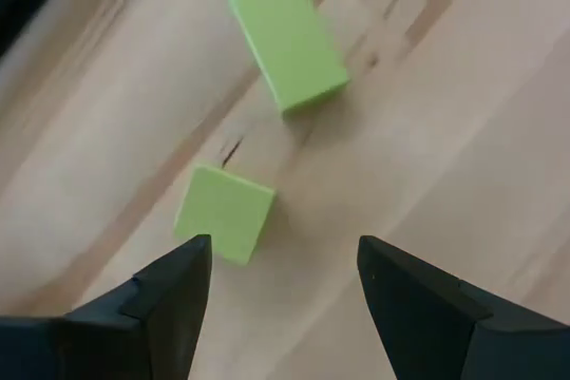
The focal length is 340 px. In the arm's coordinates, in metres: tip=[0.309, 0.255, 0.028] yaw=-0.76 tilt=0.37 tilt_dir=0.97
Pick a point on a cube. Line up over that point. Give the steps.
Cube: pixel (224, 214)
Where the gripper would land: (289, 238)
Error right in the image: about -0.024 m
Error up in the image: about 0.012 m
Image right, in the arm's axes = (cos(yaw), sin(yaw)) = (cos(-0.76), sin(-0.76)) = (0.725, -0.689)
Image up, in the arm's axes = (-sin(yaw), cos(yaw)) = (0.689, 0.725)
Move = error right * image right + error up * image up = -0.024 * (0.725, -0.689) + 0.012 * (0.689, 0.725) = (-0.009, 0.025) m
New position = tip + move = (0.309, 0.255) + (-0.009, 0.025) = (0.300, 0.280) m
Distance to move = sqrt((-0.009)^2 + 0.025^2) = 0.027 m
Already lined up (within 0.02 m)? 0.027 >= 0.02, so no
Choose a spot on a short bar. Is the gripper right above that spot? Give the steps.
Short bar: pixel (288, 48)
Where the gripper would land: (289, 238)
Error right in the image: about -0.001 m
Error up in the image: about 0.076 m
Image right, in the arm's axes = (cos(yaw), sin(yaw)) = (cos(-0.76), sin(-0.76)) = (0.725, -0.689)
Image up, in the arm's axes = (-sin(yaw), cos(yaw)) = (0.689, 0.725)
Move = error right * image right + error up * image up = -0.001 * (0.725, -0.689) + 0.076 * (0.689, 0.725) = (0.052, 0.056) m
New position = tip + move = (0.309, 0.255) + (0.052, 0.056) = (0.361, 0.311) m
Distance to move = sqrt(0.052^2 + 0.056^2) = 0.076 m
Lined up (within 0.02 m)? 0.076 >= 0.02, so no
